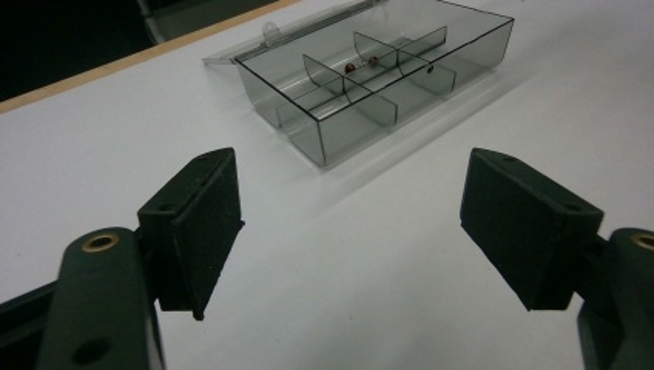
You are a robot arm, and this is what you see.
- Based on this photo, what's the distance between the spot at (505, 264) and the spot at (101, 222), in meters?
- 0.246 meters
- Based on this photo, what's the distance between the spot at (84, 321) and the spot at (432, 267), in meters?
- 0.152 meters
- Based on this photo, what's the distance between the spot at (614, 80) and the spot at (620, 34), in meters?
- 0.086 meters
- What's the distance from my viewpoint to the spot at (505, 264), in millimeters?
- 86 millimeters
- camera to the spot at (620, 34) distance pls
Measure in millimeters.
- 303 millimeters
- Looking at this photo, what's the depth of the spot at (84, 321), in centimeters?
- 5.2 centimeters
